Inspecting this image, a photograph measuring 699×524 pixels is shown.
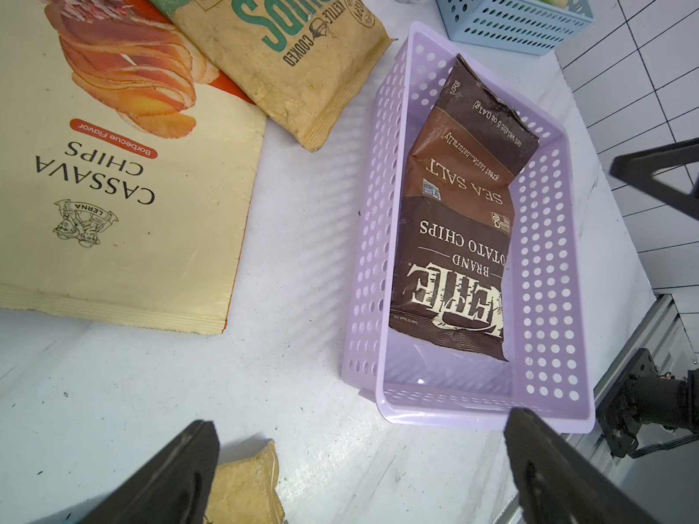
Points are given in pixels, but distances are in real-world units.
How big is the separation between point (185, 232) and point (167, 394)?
11.0 centimetres

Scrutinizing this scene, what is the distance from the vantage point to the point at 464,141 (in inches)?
12.51

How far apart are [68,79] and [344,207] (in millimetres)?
227

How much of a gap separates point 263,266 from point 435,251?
0.161 m

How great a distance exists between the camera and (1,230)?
0.584 ft

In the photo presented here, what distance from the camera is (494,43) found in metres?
0.477

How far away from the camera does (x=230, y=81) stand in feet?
0.838

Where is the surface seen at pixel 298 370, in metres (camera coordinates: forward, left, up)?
(0.249, 0.044, -0.087)

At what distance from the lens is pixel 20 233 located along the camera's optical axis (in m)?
0.182

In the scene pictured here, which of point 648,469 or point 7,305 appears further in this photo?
point 648,469

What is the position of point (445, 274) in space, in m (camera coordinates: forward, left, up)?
(0.286, -0.093, -0.011)

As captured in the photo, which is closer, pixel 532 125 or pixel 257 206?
pixel 257 206

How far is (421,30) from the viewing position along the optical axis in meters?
0.277

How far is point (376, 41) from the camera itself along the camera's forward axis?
33.0cm

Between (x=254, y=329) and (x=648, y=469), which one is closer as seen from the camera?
(x=254, y=329)

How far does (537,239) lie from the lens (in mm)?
368

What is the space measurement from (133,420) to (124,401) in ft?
0.044
